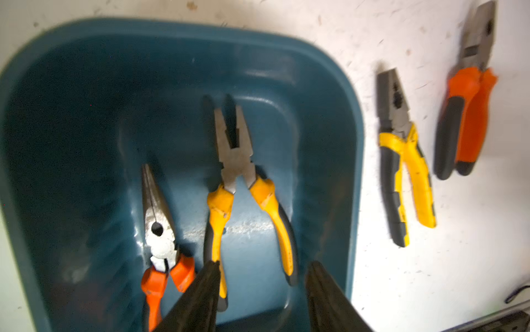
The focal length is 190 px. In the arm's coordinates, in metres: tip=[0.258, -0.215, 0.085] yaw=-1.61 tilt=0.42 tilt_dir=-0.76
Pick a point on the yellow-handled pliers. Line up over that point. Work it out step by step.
Yellow-handled pliers: at (398, 136)
Going straight down, the gripper lands at: (240, 213)
Gap right in the image ≈ 0.148 m
Gap up in the image ≈ 0.062 m
Image right, in the arm's axes = (cos(yaw), sin(yaw)) = (cos(-1.61), sin(-1.61)) = (-0.039, -0.999)
Image up, in the arm's axes = (-sin(yaw), cos(yaw)) = (0.999, -0.039)
Move = gap right × image right + gap up × image up = 0.148 × (-0.039, -0.999) + 0.062 × (0.999, -0.039) = (0.056, -0.150) m
Goal = tip + move = (0.258, -0.215) + (0.056, -0.150) = (0.314, -0.365) m
Distance to move = √(0.056² + (-0.150)²) = 0.160 m
Lined up before the move (within 0.02 m)? 0.160 ≥ 0.02, so no
